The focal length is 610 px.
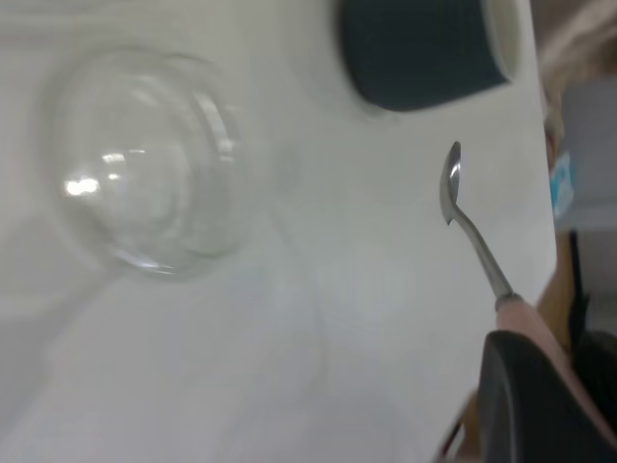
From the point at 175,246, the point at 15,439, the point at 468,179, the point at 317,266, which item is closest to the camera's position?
the point at 15,439

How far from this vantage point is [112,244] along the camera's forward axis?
0.717 ft

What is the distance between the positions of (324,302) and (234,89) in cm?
12.7

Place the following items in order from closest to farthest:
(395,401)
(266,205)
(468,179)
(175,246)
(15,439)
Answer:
1. (15,439)
2. (175,246)
3. (266,205)
4. (395,401)
5. (468,179)

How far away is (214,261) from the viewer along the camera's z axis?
26.3 cm

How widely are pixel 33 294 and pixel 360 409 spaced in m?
0.23

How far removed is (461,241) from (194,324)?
1.141ft

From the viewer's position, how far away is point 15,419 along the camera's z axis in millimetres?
183

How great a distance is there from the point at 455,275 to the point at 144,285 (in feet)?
1.16

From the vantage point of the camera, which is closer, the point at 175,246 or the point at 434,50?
the point at 175,246

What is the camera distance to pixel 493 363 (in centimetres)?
11.8

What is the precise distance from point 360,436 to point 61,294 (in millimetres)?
224

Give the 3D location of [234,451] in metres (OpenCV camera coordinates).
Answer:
(-0.032, 0.096, 0.266)

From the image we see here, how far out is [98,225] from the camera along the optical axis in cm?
21.4

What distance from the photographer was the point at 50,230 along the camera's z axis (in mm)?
198

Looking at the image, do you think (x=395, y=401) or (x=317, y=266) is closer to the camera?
(x=317, y=266)

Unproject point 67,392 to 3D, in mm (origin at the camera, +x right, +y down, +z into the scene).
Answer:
(-78, 52, 199)

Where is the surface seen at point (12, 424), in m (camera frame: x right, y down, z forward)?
(-0.087, 0.057, 0.182)

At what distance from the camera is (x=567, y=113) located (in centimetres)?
145.9

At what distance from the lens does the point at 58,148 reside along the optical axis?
203mm

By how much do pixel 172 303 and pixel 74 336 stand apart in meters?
0.04

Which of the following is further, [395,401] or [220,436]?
[395,401]

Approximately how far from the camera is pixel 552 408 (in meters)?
0.09
